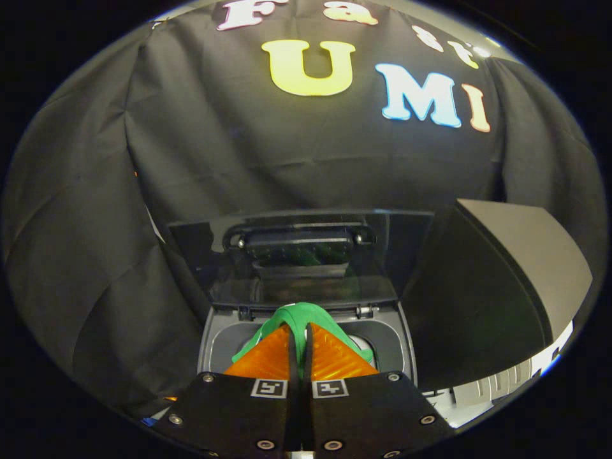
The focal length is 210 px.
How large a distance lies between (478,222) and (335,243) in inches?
8.75

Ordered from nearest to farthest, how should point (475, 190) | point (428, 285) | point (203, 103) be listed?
point (428, 285), point (203, 103), point (475, 190)

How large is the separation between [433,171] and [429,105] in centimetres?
32.3

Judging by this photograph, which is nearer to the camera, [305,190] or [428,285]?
[428,285]

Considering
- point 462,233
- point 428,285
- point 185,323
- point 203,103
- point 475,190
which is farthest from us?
point 475,190

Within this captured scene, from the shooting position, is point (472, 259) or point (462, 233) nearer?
point (472, 259)

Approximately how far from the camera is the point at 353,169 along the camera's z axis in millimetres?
710

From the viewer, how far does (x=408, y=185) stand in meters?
0.75

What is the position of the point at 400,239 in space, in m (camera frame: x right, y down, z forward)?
(0.131, 0.015, 0.271)

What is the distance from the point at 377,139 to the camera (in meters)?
0.66

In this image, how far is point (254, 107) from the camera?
53.4 centimetres

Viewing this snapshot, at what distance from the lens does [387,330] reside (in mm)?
301

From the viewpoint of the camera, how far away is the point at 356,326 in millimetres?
330

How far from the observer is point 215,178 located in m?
0.61

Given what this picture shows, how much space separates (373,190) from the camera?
75.9cm

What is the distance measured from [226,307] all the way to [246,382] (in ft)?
1.13

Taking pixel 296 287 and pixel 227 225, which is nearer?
pixel 227 225

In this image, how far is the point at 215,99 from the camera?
47.5cm

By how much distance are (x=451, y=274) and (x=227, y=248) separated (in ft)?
1.20

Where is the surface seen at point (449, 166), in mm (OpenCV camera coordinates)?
(607, -315, 700)

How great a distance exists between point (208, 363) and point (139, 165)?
2.093 ft

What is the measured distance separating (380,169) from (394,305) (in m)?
0.57

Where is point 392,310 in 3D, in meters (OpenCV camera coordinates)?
(0.165, 0.176, 0.346)
